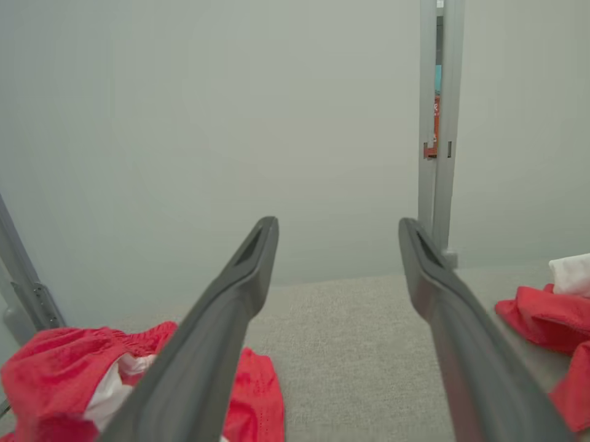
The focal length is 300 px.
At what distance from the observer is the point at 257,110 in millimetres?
599

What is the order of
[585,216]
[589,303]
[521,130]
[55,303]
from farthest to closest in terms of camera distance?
[55,303]
[585,216]
[521,130]
[589,303]

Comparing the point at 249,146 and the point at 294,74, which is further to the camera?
the point at 249,146

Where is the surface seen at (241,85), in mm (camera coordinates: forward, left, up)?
(584, 103, 261)

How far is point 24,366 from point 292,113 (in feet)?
1.711

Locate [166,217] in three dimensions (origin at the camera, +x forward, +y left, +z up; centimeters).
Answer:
(70.4, 28.7, 0.8)

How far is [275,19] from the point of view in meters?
0.535

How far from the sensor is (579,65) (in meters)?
0.505

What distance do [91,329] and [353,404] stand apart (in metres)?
0.253

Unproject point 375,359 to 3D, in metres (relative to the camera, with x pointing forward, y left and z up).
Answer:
(0.278, -0.075, -0.130)

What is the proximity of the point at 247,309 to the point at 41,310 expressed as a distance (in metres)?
0.980

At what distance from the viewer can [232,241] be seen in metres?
0.712

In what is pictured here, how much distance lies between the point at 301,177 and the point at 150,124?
12.59 inches

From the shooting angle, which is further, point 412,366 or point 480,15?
point 480,15

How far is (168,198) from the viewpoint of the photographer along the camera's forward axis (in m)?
0.686

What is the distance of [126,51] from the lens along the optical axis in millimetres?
577

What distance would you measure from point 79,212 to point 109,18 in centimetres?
41.1

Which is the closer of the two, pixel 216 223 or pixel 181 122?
pixel 181 122

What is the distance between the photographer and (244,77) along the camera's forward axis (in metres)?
0.577

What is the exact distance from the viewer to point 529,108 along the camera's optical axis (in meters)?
0.545

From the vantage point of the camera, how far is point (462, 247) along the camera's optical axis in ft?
2.210

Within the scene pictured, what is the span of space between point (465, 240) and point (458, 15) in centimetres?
46.6

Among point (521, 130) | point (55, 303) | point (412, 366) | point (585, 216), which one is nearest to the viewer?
point (412, 366)
